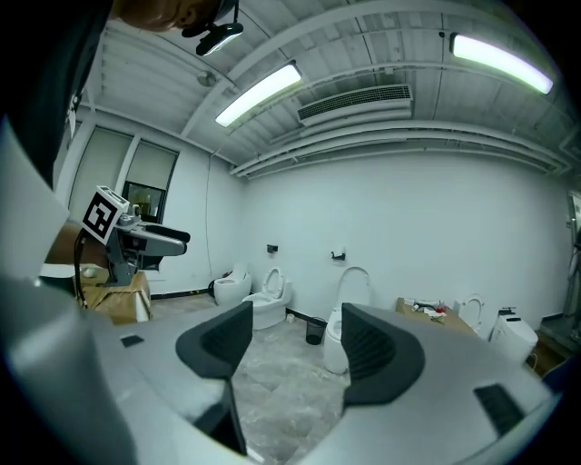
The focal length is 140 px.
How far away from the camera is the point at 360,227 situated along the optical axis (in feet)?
5.505

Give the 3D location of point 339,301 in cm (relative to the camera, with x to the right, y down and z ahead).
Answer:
(55.9, 76.7, 148.4)

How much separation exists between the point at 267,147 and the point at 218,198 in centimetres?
141.8

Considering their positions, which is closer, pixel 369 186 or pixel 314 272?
pixel 369 186

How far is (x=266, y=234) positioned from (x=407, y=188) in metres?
2.353

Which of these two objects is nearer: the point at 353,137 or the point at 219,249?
the point at 353,137

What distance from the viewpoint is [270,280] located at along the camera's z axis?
6.653 ft

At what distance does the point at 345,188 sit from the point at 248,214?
6.779 ft

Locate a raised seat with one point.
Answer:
(340, 322)

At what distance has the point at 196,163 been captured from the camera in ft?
7.017

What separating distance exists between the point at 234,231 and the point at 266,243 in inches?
37.27

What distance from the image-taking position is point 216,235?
2628mm

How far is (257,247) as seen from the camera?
8.826 feet

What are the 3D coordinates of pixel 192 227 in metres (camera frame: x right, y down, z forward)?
(-1.833, -0.160, 2.225)

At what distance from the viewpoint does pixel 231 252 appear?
114.47 inches

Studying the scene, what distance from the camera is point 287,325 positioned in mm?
1805

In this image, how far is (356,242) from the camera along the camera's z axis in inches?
66.67

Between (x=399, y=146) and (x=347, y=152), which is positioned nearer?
(x=399, y=146)
